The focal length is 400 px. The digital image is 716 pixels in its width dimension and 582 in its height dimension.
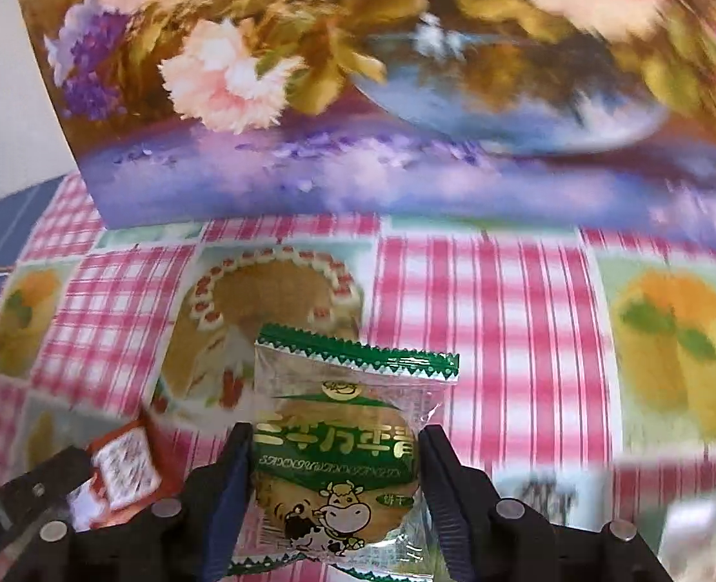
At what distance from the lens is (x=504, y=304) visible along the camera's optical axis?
19.6 cm

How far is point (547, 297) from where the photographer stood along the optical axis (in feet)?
0.635

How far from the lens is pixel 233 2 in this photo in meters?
0.161

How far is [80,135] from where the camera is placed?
0.228 meters

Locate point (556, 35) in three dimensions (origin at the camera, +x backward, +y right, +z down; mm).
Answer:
(-146, 98, -126)

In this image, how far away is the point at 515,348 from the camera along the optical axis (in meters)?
0.182

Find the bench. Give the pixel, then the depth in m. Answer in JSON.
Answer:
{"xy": [488, 293], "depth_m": 0.201}

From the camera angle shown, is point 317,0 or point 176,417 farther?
point 176,417

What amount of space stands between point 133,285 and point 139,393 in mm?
85

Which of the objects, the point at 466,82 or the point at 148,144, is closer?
the point at 466,82

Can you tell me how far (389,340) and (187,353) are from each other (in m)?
0.115

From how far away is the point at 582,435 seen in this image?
0.152 meters

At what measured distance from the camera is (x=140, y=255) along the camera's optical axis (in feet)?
0.862

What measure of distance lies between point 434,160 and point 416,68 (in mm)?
53

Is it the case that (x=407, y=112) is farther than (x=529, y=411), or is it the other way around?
(x=407, y=112)

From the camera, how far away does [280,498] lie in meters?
0.088

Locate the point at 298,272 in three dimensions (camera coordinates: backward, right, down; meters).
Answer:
(-0.227, -0.034, -0.011)

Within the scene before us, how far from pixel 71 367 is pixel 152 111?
182mm
